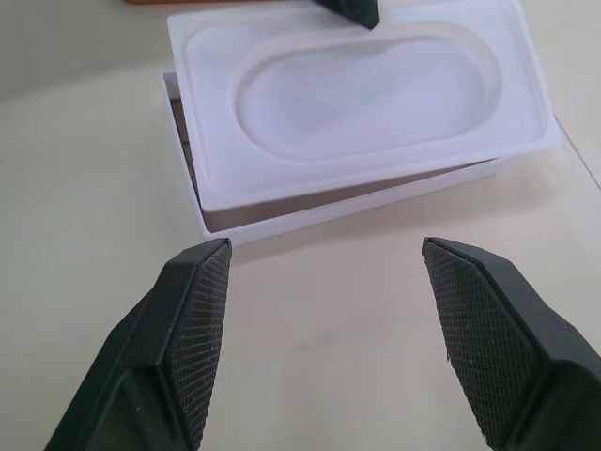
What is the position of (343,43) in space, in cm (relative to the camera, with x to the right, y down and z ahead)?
(2.3, -8.8, 17.8)

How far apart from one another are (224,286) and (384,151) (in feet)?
0.337

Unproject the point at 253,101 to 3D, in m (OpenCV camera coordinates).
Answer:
(-0.019, -0.056, 0.168)

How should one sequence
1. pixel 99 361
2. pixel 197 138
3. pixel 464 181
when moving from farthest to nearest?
pixel 464 181
pixel 197 138
pixel 99 361

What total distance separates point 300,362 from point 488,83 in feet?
0.542

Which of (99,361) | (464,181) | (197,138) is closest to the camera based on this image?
(99,361)

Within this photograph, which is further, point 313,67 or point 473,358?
point 313,67

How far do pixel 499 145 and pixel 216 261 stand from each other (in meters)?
0.155

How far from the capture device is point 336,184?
157mm

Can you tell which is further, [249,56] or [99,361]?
[249,56]

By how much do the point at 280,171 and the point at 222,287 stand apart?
0.240ft

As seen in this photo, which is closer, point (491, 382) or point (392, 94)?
point (491, 382)

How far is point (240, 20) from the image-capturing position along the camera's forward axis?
171mm

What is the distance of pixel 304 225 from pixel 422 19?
0.118 meters

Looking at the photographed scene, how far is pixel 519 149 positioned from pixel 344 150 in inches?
3.50

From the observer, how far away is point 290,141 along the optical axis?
165mm

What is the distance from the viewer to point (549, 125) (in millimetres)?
190

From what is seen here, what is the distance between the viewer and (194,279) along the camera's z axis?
72 mm

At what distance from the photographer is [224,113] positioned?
15.8 cm

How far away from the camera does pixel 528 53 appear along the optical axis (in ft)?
0.625

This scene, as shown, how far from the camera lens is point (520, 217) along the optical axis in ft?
0.683

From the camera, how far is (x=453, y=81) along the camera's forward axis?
0.610ft

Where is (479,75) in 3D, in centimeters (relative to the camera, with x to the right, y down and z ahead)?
(9.4, -7.7, 18.8)
